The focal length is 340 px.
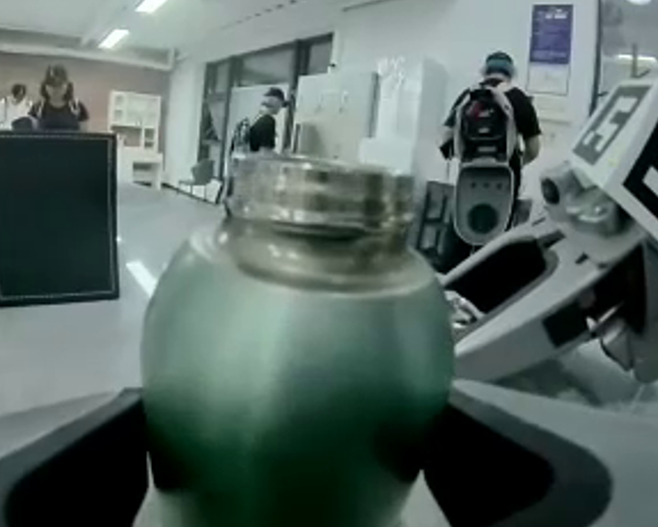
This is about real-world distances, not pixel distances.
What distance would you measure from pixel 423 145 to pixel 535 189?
2.967 feet

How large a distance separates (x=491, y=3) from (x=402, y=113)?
1.187 meters

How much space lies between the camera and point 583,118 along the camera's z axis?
202.8 centimetres

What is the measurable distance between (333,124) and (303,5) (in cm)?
187.1

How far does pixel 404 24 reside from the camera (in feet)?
9.062

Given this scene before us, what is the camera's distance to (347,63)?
3.279 metres

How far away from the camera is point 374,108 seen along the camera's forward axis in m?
2.749

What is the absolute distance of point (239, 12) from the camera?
12.538 feet

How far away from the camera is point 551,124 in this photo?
2174mm

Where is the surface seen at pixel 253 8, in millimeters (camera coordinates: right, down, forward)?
(-911, -3282, 3666)

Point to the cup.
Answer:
[294, 399]

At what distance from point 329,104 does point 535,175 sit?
184.9 cm

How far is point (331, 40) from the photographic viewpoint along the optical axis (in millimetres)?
3801

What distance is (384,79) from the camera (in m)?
2.638

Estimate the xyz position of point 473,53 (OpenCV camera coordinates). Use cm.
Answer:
(120.5, -165.3, 241.9)
